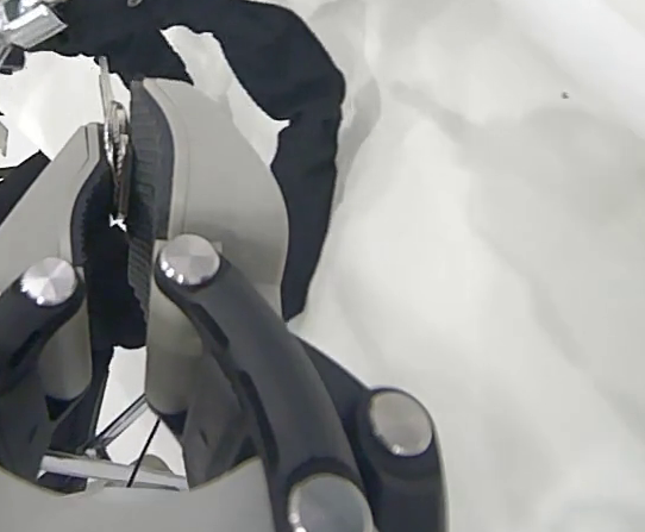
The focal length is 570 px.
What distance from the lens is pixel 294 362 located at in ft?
0.261

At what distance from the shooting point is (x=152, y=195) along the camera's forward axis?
0.110 metres

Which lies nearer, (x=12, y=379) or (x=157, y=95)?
(x=12, y=379)

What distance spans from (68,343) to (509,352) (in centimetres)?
19.4

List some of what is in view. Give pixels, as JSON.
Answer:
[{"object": "small metal key", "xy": [112, 127]}]

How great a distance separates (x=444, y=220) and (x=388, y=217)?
0.025 m

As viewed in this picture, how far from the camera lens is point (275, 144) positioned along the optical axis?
11.23 inches

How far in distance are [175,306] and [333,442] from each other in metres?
0.029

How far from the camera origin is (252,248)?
103 millimetres

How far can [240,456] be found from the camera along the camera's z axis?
0.261 feet

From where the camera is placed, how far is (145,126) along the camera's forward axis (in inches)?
4.36

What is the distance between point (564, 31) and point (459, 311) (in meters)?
0.124

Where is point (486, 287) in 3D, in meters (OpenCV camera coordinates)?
(0.058, 0.007, 0.243)

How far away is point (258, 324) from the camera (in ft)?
0.272

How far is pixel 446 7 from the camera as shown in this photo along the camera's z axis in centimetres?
21.3

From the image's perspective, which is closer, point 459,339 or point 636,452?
point 636,452

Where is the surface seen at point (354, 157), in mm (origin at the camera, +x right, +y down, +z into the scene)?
(13, -46, 260)

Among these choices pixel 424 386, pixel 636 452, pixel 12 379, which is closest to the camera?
pixel 12 379
